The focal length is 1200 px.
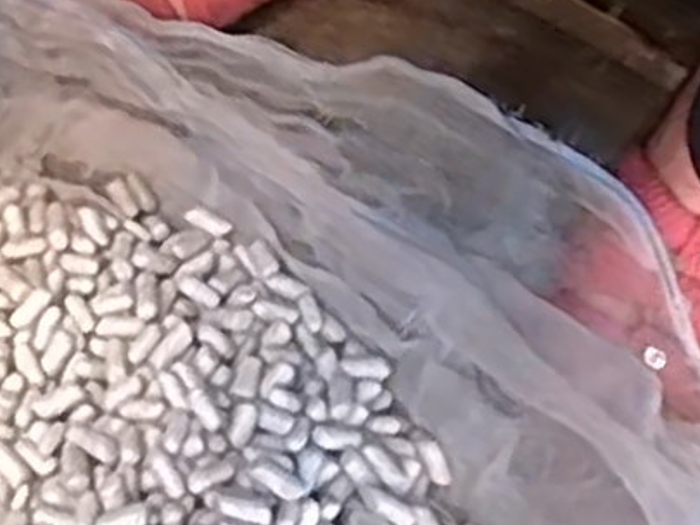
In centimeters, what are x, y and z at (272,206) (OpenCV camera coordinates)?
(-3.2, -2.3, 49.4)

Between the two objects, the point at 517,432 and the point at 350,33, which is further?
the point at 350,33

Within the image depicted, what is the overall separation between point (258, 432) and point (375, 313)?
7.0 cm

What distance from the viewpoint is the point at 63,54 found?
48.1cm

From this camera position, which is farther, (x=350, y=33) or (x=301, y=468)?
(x=350, y=33)

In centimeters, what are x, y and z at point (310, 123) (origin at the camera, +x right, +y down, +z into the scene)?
(-1.6, -5.5, 47.8)

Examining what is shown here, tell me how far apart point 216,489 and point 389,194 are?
134 mm

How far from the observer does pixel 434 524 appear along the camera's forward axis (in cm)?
46.5

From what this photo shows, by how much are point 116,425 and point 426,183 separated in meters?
0.149

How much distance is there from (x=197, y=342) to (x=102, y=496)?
0.074 m

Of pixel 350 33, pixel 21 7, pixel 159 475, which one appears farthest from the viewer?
pixel 350 33

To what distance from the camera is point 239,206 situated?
49.9cm

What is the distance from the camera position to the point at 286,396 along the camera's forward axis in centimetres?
46.1

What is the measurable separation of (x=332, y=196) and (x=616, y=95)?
0.639 feet

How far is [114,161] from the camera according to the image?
0.514 m

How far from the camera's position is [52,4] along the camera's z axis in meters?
0.449

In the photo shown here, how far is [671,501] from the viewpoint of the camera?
1.242ft

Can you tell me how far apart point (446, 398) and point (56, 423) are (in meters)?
0.148

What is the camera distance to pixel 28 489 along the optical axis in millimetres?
420

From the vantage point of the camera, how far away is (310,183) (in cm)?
41.6

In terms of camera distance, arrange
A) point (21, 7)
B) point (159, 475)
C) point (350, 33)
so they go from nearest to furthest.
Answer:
point (159, 475)
point (21, 7)
point (350, 33)

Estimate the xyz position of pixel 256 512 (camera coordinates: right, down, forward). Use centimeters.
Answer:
(-3.3, 8.8, 42.4)
